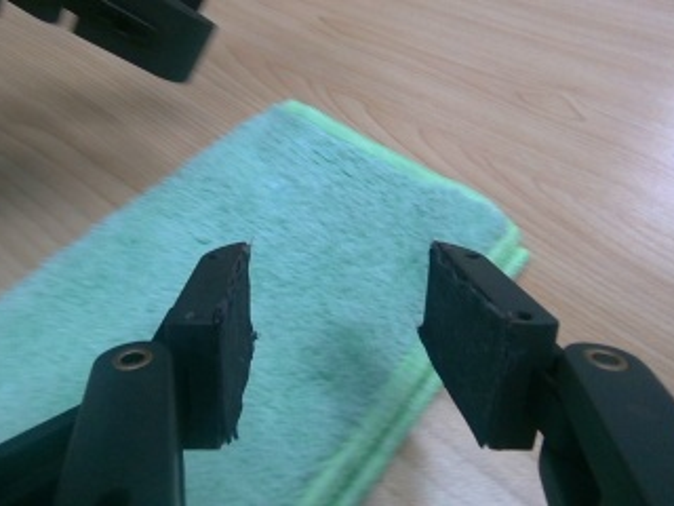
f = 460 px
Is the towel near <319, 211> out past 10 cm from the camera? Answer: Yes.
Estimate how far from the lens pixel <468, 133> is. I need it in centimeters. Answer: 21.0 cm.
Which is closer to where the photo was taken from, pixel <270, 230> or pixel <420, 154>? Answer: Pixel <270, 230>.
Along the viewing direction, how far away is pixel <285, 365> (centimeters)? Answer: 14.1 cm.
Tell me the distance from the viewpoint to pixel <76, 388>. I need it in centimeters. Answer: 12.2 cm.
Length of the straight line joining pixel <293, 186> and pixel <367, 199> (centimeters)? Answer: 2.9 cm.
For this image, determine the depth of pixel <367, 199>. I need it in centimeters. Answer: 17.6 cm.
